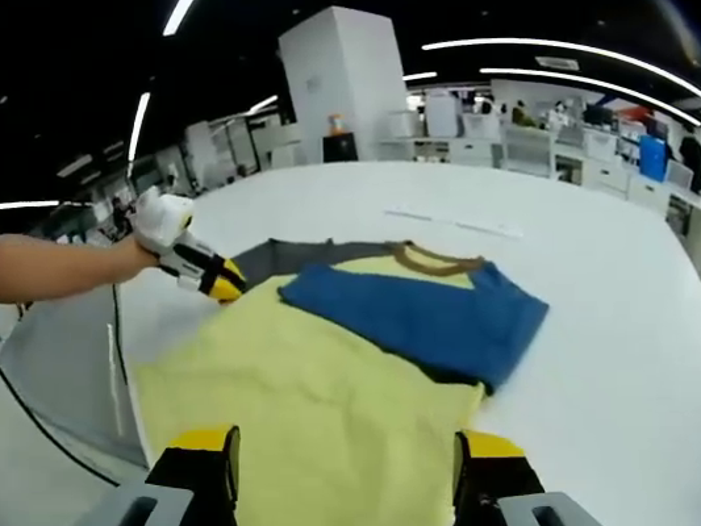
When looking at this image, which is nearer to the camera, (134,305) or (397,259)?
(397,259)

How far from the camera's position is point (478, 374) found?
0.620 feet

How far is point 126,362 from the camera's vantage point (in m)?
0.29

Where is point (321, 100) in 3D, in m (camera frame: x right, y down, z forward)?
(-0.310, -1.931, 2.875)

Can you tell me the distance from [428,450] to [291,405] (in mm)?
118

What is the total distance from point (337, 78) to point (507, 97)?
442.1cm

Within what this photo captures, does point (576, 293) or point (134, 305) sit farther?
point (134, 305)

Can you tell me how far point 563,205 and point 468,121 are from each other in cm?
198.4

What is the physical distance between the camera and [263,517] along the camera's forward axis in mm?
119

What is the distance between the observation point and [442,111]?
215.3 cm

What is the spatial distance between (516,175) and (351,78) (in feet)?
8.04

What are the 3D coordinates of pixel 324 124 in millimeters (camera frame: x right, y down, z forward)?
(-288, -1654, 3002)

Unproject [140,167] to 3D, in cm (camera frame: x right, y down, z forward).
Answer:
(-413.4, -210.5, 419.8)

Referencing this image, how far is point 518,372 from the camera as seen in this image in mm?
194

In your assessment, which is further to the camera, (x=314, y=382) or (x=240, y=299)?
(x=240, y=299)

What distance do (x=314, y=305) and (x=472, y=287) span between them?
18.9 cm

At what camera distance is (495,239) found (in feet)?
1.36

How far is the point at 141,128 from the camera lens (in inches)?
155.86

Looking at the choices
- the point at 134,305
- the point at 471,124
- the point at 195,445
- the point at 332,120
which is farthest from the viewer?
the point at 332,120

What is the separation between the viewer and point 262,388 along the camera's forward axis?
228mm

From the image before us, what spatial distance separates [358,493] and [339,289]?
0.796 ft

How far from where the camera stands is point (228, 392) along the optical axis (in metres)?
0.23

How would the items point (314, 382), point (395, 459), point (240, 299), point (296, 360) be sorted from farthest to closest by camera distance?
point (240, 299) → point (296, 360) → point (314, 382) → point (395, 459)
